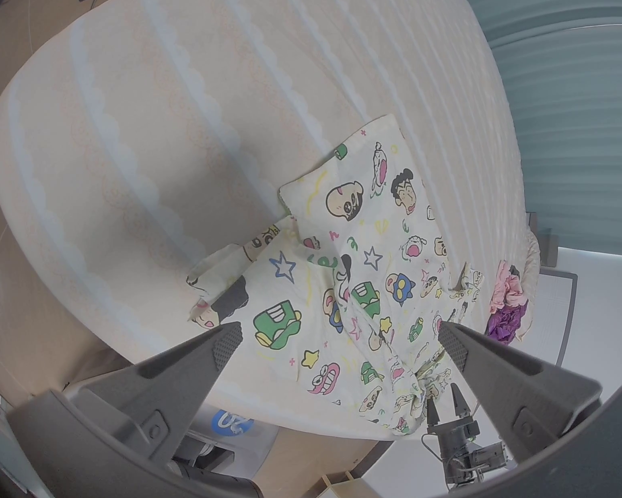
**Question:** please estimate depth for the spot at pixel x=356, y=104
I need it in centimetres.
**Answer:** 20.5 cm

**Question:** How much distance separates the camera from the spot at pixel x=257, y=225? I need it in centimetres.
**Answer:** 17.8 cm

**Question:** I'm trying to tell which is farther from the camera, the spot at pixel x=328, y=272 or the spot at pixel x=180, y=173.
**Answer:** the spot at pixel x=328, y=272

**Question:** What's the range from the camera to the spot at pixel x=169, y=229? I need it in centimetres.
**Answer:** 14.4 cm

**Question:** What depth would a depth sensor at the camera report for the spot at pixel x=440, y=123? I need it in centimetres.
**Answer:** 29.2 cm

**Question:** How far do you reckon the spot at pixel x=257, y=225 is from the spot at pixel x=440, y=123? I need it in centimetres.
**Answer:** 36.5 cm

